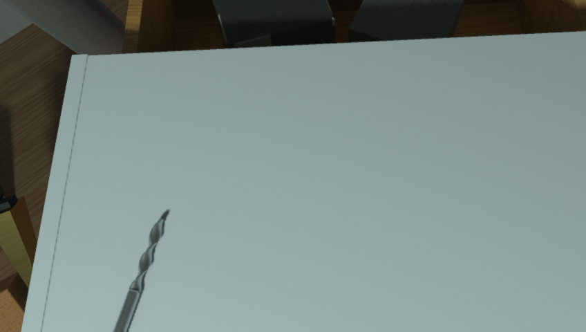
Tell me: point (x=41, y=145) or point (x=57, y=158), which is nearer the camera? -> point (x=57, y=158)
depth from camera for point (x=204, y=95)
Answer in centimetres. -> 26.9
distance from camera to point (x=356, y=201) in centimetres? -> 24.2
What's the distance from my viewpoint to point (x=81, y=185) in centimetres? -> 25.2
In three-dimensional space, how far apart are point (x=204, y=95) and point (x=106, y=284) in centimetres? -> 9.4
